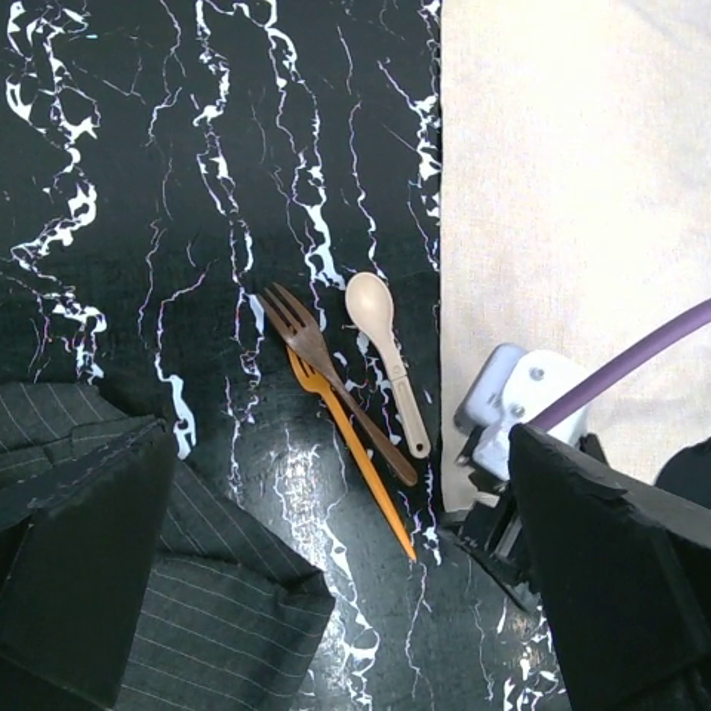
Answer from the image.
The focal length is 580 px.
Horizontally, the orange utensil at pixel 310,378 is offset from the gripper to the left.
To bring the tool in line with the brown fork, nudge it left.
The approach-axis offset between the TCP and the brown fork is 7 inches.
